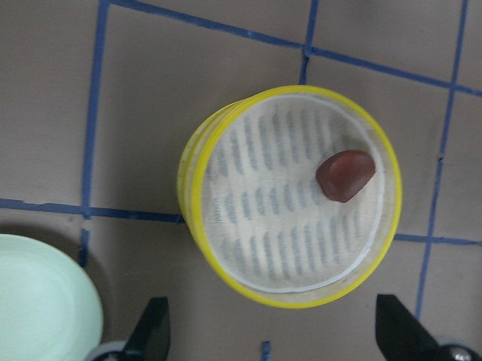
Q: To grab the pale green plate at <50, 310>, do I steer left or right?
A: Left, as far as I can tell.
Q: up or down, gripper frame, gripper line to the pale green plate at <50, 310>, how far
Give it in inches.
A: A correction of 4.6 inches down.
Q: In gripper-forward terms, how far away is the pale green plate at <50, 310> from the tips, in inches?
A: 8.9 inches more.
